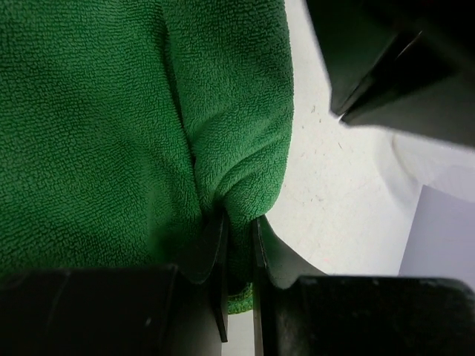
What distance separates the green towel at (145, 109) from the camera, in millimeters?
127
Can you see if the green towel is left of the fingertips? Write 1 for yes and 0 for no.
1
